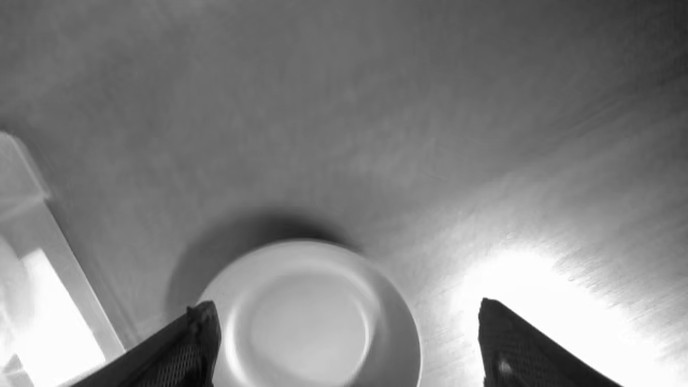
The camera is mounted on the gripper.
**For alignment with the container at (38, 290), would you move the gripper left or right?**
Left.

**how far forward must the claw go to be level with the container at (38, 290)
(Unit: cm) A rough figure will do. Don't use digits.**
Nineteen centimetres.

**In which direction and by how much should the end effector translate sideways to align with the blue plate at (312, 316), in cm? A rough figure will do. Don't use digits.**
Left by three centimetres.

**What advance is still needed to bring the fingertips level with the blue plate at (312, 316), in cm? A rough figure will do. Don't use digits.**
Nineteen centimetres.

